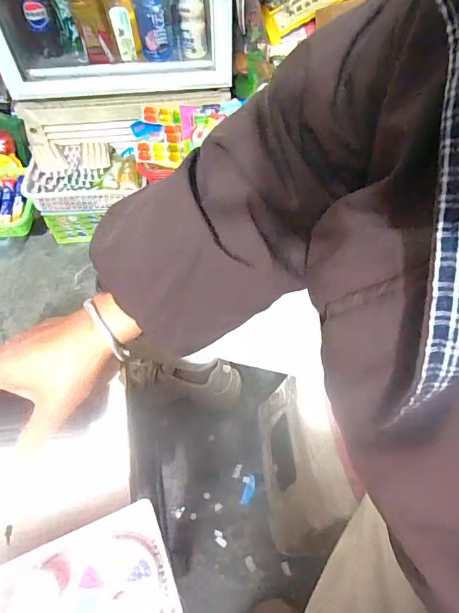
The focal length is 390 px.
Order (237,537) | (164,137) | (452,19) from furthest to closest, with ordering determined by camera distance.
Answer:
1. (164,137)
2. (237,537)
3. (452,19)

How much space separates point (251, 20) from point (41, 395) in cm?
86.7

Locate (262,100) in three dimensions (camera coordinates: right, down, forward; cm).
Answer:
(2.5, -15.4, 27.8)

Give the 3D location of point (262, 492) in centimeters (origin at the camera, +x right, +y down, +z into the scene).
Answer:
(6.2, 32.8, 73.8)

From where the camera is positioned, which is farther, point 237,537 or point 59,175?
point 59,175

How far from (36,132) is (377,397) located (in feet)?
3.35

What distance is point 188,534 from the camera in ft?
2.29

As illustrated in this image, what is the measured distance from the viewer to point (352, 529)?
15.88 inches

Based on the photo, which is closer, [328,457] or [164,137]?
[328,457]

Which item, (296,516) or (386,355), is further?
(296,516)

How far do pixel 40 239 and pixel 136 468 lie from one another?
1.961 ft

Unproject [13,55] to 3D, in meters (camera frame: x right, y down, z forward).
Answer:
(-0.465, -0.547, 0.828)

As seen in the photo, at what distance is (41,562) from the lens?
10.92 inches

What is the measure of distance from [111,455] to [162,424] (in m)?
0.43

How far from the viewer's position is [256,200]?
29.0 cm

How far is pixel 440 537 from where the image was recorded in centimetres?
16.8

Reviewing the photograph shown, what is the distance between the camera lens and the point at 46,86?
0.87 metres

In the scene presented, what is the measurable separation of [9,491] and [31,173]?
0.76 m

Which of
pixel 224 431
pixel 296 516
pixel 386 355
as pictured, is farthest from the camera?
pixel 224 431

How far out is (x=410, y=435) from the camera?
174 millimetres

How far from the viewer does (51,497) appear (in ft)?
1.13

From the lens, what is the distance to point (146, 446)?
0.77 m

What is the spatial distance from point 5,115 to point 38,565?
3.138 ft
